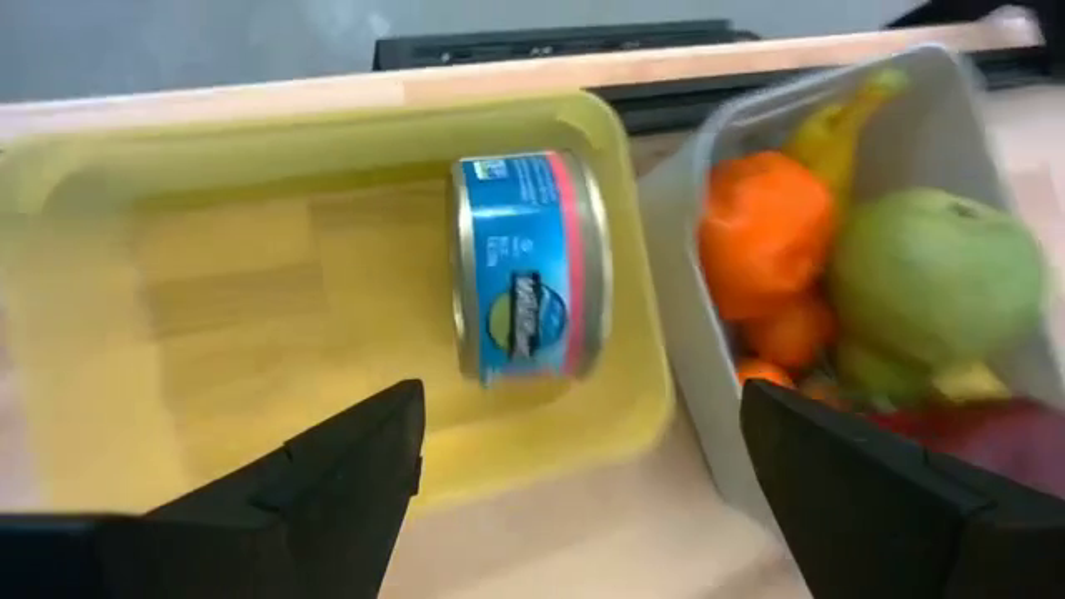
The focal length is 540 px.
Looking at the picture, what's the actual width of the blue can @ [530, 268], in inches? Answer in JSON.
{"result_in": 1.7}

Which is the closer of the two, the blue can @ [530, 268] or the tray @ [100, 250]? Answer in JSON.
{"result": "blue can"}

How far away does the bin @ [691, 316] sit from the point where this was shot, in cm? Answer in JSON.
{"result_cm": 22.1}

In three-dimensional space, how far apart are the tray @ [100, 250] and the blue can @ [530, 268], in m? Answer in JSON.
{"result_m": 0.159}

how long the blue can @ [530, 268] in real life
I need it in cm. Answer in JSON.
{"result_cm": 7.0}

